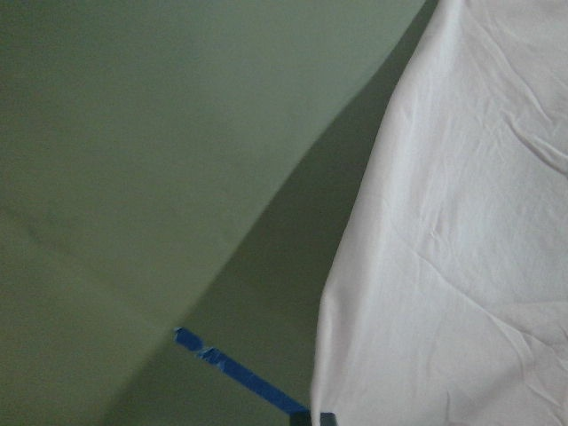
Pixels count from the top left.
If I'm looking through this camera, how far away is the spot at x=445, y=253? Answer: Around 10.9 inches.
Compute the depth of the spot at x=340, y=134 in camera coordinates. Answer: Around 10.9 inches.
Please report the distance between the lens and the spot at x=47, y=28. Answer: Around 10.2 inches.
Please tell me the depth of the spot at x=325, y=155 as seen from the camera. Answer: Around 10.8 inches.
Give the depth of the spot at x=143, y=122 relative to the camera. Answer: Around 10.4 inches.
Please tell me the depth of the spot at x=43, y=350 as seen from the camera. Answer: Around 10.1 inches.
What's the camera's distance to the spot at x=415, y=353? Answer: Around 10.7 inches.
